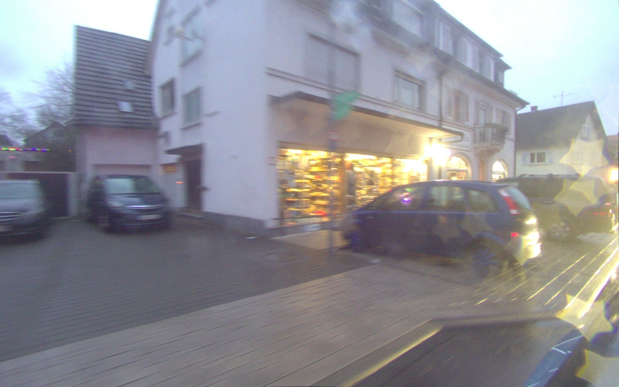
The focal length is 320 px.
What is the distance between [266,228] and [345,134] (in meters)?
4.27

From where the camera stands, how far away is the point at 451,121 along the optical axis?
52.9 feet

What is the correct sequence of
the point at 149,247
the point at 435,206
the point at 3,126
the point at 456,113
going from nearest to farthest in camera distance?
the point at 435,206, the point at 149,247, the point at 456,113, the point at 3,126

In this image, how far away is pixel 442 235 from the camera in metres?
5.86

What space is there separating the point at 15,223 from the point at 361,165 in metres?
10.2

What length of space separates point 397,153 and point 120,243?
10.0 metres

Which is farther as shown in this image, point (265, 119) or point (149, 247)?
point (265, 119)

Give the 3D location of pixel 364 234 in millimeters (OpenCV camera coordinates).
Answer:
(1302, 958, 7073)

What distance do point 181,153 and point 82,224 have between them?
429cm

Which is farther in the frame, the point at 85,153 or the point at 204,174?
the point at 85,153

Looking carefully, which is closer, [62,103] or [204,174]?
[204,174]

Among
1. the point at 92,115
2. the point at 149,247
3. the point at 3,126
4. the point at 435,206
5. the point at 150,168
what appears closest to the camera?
the point at 435,206

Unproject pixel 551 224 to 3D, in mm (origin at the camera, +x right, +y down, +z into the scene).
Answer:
(6911, 936, 8984)

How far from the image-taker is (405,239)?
6368mm

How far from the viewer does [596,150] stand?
114 feet

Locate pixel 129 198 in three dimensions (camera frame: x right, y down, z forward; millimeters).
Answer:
(-4835, 242, 8805)

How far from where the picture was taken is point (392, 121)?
11.3 m

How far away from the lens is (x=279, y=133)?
9.00m

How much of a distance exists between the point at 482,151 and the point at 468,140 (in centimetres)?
203

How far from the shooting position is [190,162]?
43.0ft

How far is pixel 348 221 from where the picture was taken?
7400 mm

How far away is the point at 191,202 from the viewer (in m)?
13.2

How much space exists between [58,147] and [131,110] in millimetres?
5371
